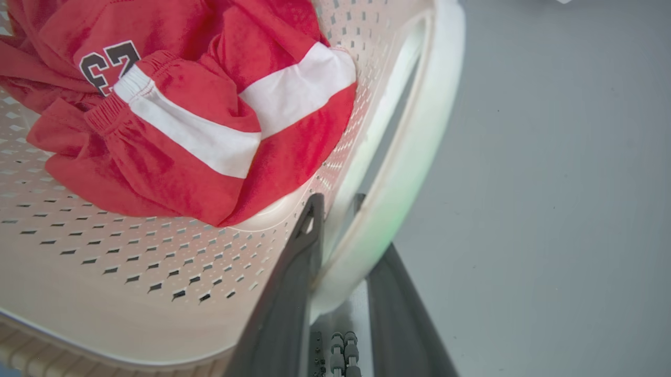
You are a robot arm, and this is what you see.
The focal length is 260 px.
Prompt: What's the range from the camera to the point at x=468, y=258?
Response: 0.36m.

